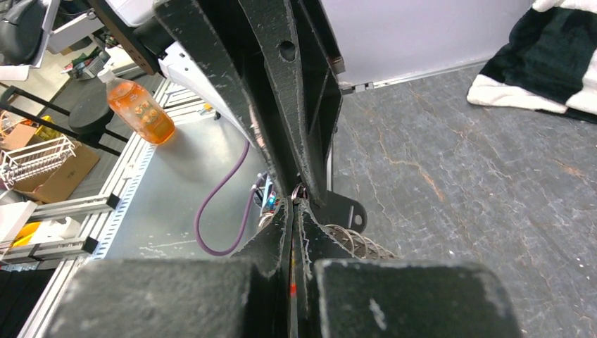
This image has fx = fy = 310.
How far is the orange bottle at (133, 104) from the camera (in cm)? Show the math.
Physical size ≈ 8.5 cm
Opposite edges: (121, 118), (146, 91)
Size in pixels = √((146 - 121)² + (118 - 91)²) = 37 px
Depth = focal length · physical size / size in pixels = 310 · 8.5 / 37 = 71.2 cm
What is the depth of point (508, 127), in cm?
48.0
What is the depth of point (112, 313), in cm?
3.0
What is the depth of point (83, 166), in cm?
232.6
